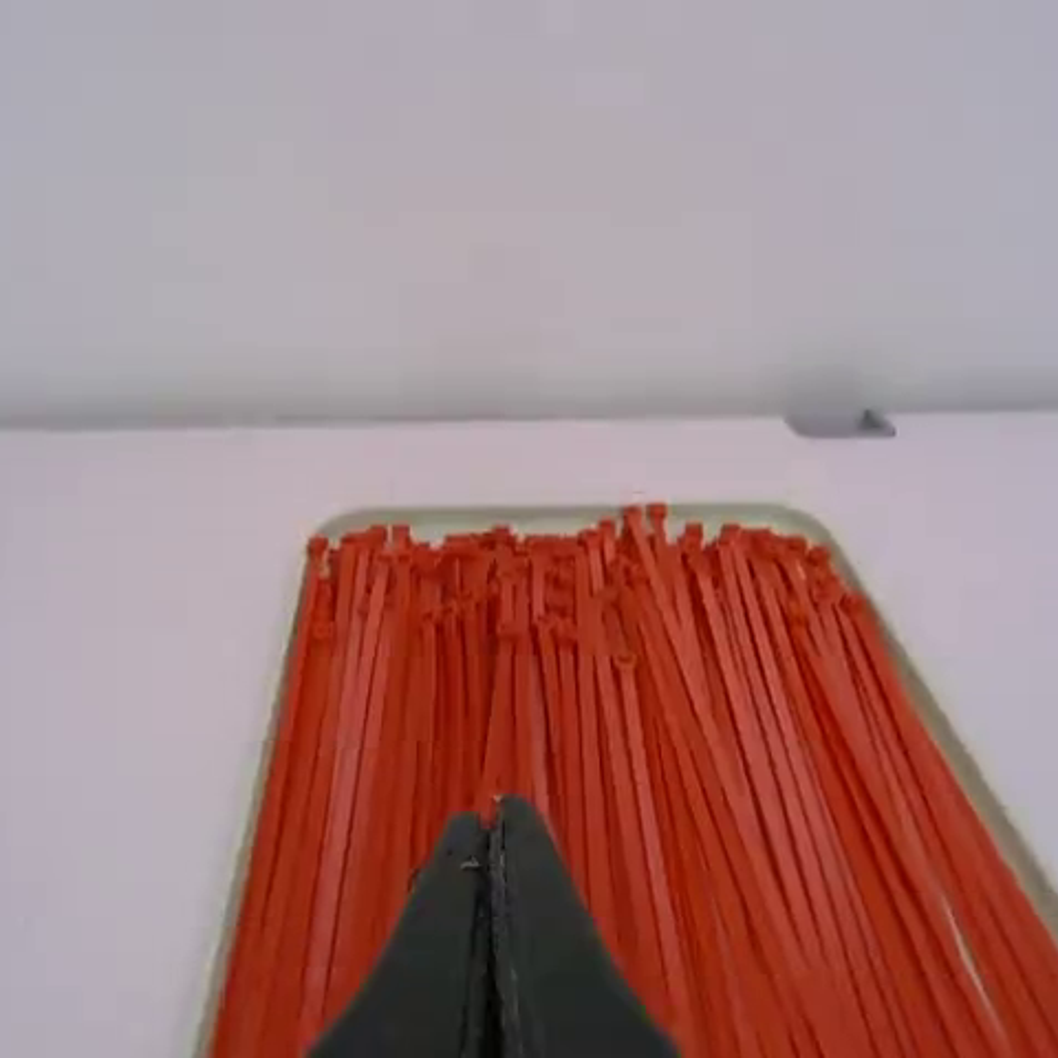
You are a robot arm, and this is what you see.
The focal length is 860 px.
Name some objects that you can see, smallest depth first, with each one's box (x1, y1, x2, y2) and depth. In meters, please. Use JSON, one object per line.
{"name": "red zip tie", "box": [234, 536, 366, 1056], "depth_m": 0.239}
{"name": "red zip tie", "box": [805, 633, 1005, 1054], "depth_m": 0.244}
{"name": "red zip tie", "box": [756, 560, 913, 1054], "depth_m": 0.245}
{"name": "red zip tie", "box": [626, 622, 743, 1054], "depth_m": 0.245}
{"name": "red zip tie", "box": [584, 604, 668, 1018], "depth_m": 0.257}
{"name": "red zip tie", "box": [324, 558, 401, 1021], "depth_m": 0.257}
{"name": "red zip tie", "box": [575, 547, 619, 952], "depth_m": 0.271}
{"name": "red zip tie", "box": [366, 549, 417, 948], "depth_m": 0.284}
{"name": "red zip tie", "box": [412, 555, 443, 864], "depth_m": 0.293}
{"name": "red zip tie", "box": [723, 547, 871, 1051], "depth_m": 0.297}
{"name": "red zip tie", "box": [624, 586, 805, 1054], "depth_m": 0.306}
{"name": "red zip tie", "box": [476, 624, 516, 818], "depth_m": 0.308}
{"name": "red zip tie", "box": [441, 597, 474, 813], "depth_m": 0.315}
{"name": "red zip tie", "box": [553, 617, 586, 893], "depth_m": 0.319}
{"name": "red zip tie", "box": [300, 555, 388, 1045], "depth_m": 0.343}

